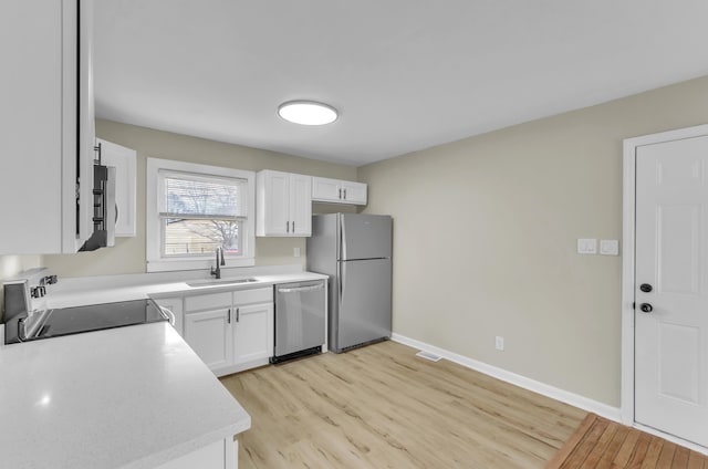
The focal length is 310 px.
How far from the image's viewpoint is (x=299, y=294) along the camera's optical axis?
11.3ft

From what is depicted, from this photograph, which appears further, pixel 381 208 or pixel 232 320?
pixel 381 208

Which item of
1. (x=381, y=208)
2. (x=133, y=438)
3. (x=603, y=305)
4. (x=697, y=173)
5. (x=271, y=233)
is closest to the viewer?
(x=133, y=438)

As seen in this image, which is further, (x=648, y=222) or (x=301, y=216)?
(x=301, y=216)

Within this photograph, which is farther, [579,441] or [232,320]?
[232,320]

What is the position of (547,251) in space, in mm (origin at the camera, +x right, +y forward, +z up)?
(1688, 2748, -150)

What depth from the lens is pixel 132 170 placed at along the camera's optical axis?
2.62 meters

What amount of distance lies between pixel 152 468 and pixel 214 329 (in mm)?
2347

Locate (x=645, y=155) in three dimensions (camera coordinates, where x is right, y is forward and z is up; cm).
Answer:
(207, 223, 56)

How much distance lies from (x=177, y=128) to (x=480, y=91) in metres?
2.76

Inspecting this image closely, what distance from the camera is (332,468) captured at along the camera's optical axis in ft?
6.18

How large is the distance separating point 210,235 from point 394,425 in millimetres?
2644

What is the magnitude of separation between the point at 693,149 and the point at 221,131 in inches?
147

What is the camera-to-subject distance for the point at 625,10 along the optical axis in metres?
1.46

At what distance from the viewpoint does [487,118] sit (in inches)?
110

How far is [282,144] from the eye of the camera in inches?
141

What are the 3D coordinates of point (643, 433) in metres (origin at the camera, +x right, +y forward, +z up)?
(2.03, 2.21, -1.40)

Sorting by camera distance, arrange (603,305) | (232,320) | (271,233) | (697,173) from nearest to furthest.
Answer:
1. (697,173)
2. (603,305)
3. (232,320)
4. (271,233)

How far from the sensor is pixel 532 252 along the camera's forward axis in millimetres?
2840

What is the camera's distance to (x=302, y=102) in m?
2.42

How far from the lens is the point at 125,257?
2.97m

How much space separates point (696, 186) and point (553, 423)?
6.21 feet

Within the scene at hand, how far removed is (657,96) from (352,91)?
2.15m
